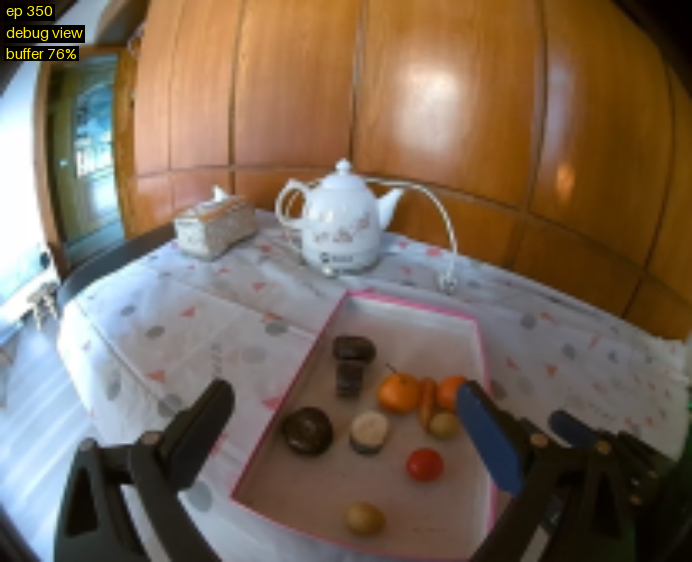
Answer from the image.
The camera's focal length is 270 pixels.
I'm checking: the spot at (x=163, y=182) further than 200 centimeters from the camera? No.
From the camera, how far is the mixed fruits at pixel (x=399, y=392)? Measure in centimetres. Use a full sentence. The camera is separated from the mixed fruits at pixel (x=399, y=392) by 22.4 centimeters.
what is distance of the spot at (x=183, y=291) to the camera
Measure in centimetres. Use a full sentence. The z-distance from the camera to the spot at (x=183, y=291) is 39.8 centimeters.
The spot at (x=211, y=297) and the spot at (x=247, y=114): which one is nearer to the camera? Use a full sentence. Of the spot at (x=211, y=297) and the spot at (x=247, y=114), the lower depth value goes to the spot at (x=211, y=297).
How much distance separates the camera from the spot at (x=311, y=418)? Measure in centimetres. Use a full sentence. Looking through the camera, the spot at (x=311, y=418) is about 20.4 centimeters away.
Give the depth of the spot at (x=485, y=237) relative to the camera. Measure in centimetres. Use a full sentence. The distance between the lens and the spot at (x=485, y=237) is 49.1 centimeters.
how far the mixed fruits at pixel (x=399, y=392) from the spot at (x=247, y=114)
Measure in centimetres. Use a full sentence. The distance from the mixed fruits at pixel (x=399, y=392) to the spot at (x=247, y=114) is 74.4 centimeters.
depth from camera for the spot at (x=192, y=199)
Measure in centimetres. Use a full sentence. From the lens, the spot at (x=192, y=199) is about 79.2 centimeters away.
